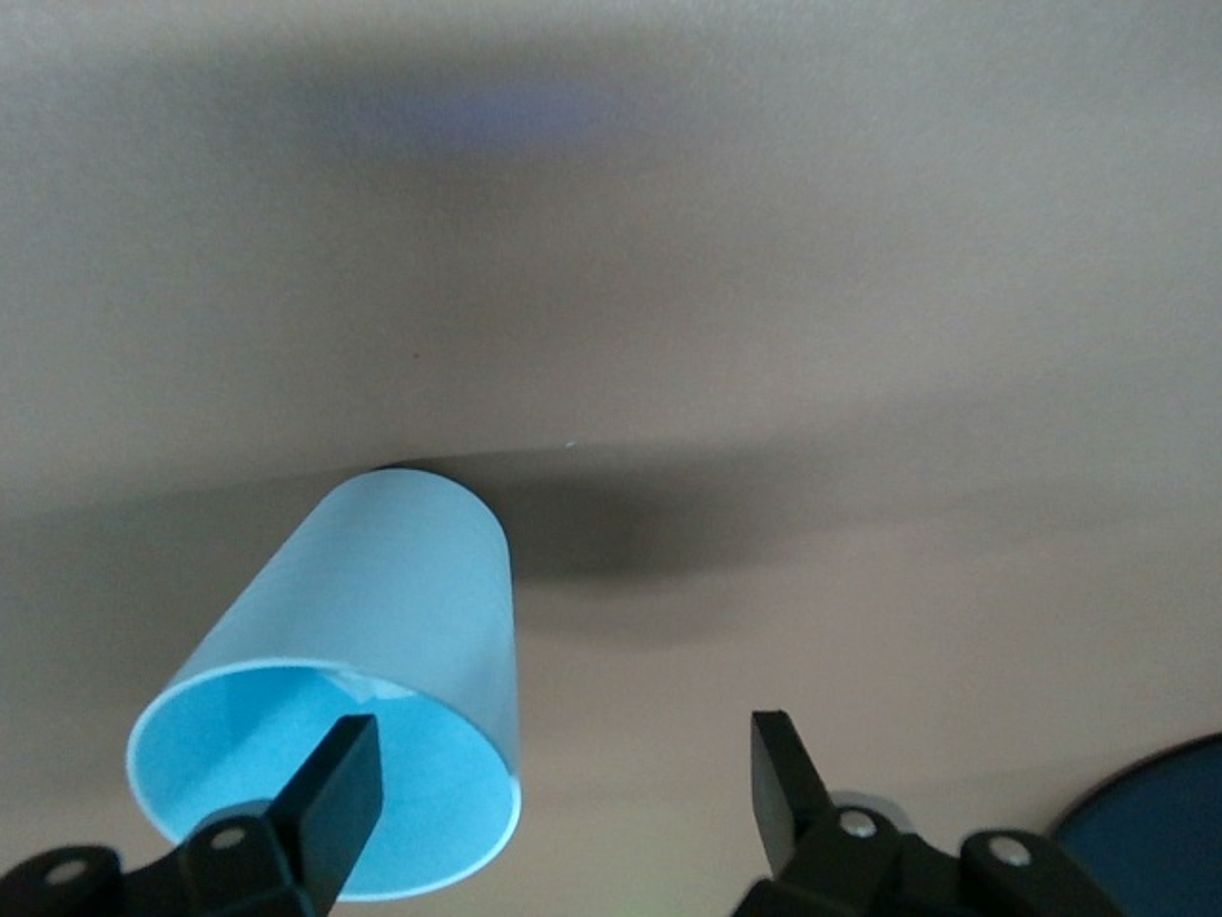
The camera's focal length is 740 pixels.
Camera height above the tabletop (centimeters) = 17.6
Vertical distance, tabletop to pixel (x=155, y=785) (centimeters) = 7.7
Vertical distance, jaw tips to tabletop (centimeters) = 6.7
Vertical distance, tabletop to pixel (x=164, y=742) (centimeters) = 7.1
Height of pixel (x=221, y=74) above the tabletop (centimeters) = 0.0
